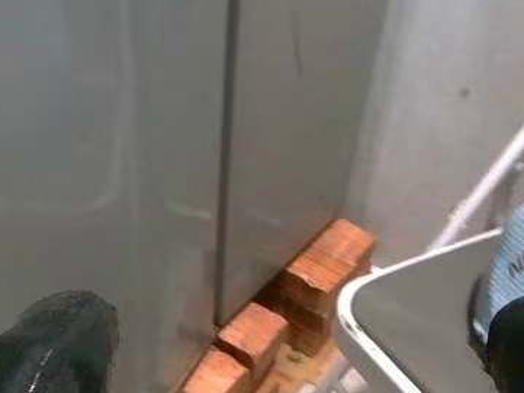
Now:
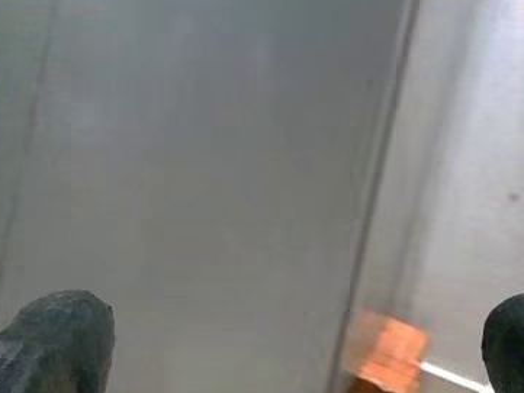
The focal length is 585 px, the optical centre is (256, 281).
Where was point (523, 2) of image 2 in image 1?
out of view
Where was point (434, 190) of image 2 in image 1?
[386, 83]
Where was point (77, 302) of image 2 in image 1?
on the gripper
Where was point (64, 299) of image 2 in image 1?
on the gripper
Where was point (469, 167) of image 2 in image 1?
[420, 57]
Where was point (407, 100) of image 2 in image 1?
out of view
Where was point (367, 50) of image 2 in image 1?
out of view
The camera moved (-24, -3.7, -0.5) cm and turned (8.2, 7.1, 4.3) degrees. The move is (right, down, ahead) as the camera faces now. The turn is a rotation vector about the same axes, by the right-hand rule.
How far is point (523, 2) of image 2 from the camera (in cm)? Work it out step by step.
In image 1: out of view, so can't triangulate
Estimated depth ≈ 84.6 cm
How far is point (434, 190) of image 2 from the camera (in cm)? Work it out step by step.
In image 1: (386, 83)
Lens distortion: small
Without the rotation = (386, 83) rotated by (-8.2, -7.1, -4.3) degrees = (297, 169)
Shift in x = 297 - 434 = -137 px
Pixels from centre = 297 - 256 = 41 px
Depth = (focal length × move right - pixels from centre × move ahead) / shift = (585 × (-24) - 41 × (-0.5)) / (-137) = (-14040 - (-20.5)) / (-137) = -14019.5 / (-137) = 102.3 cm
